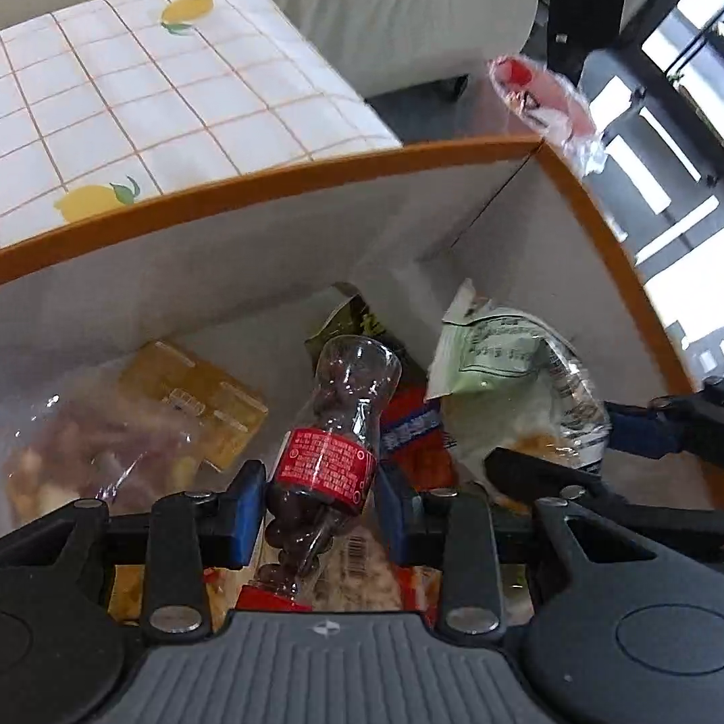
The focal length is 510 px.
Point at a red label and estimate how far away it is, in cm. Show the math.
Position in the image: (321, 461)
Edges: (318, 491), (338, 436)
Size in pixels = √((338 − 318)² + (491 − 436)²) = 59 px
Physical size ≈ 1.7 cm
Distance = focal length × physical size ÷ size in pixels = 510 × 1.7 ÷ 59 = 14.7 cm
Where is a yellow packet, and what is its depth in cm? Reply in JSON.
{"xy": [171, 375], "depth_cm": 22.2}
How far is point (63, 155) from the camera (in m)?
0.26
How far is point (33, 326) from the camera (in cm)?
15.5
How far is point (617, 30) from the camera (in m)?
0.83
